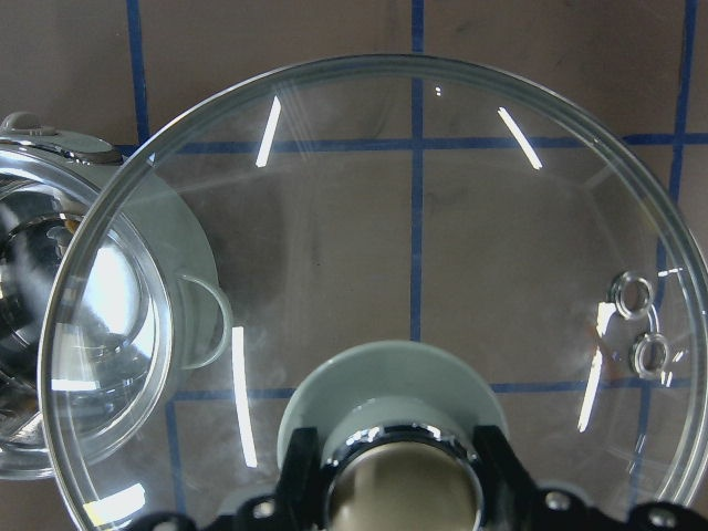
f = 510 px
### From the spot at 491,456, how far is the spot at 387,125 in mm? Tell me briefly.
349 millimeters

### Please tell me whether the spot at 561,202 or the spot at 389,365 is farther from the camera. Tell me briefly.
The more distant is the spot at 561,202.

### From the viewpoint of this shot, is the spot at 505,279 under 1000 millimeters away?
Yes

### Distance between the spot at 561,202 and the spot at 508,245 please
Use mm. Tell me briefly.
Close to 60 millimeters.

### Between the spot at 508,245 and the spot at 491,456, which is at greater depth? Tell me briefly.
The spot at 508,245.

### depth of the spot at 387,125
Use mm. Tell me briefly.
Depth: 441 millimeters.

